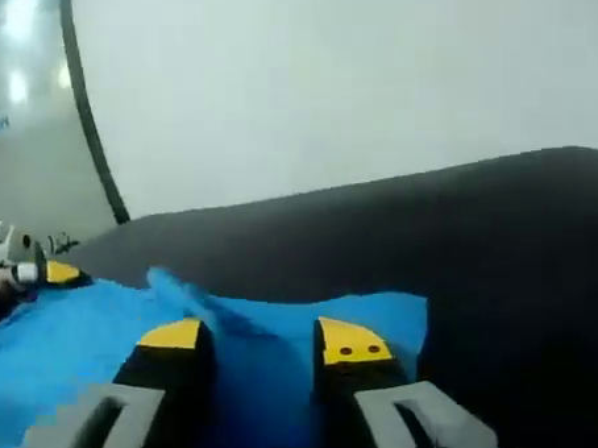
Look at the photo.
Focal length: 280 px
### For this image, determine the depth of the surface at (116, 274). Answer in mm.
340 mm.

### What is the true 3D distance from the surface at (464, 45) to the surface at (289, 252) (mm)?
317 mm.

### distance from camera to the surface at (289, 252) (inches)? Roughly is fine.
10 in.

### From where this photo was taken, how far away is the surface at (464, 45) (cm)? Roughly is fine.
24 cm.

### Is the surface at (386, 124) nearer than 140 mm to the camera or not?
No.

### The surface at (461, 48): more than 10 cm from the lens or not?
Yes.

